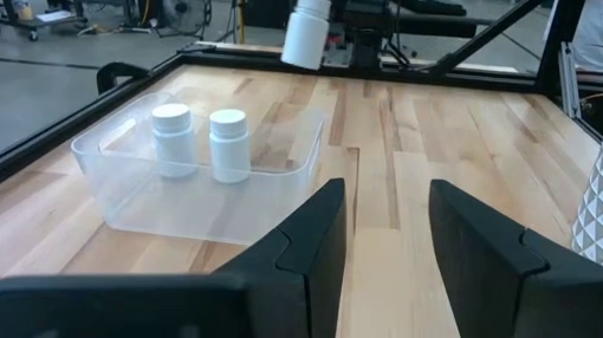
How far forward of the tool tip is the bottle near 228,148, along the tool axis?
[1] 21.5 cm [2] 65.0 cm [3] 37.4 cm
1

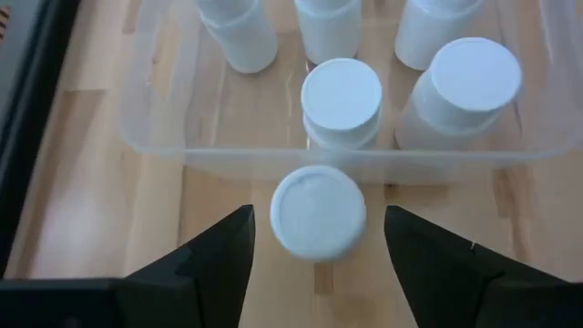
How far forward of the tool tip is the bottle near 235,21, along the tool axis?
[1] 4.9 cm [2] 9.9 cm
2

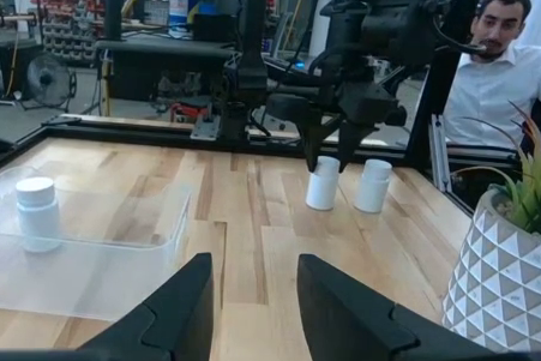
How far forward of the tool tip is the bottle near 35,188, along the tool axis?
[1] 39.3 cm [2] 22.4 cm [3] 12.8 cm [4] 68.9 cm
2

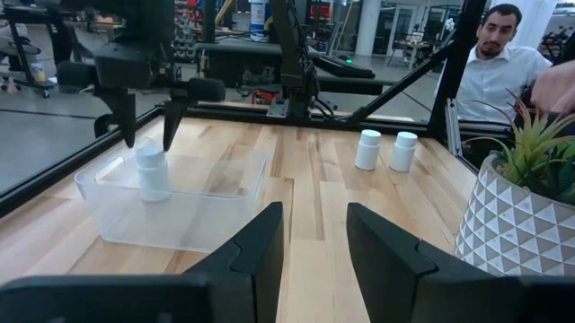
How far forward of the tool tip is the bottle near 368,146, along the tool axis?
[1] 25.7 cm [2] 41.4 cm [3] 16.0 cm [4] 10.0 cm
2

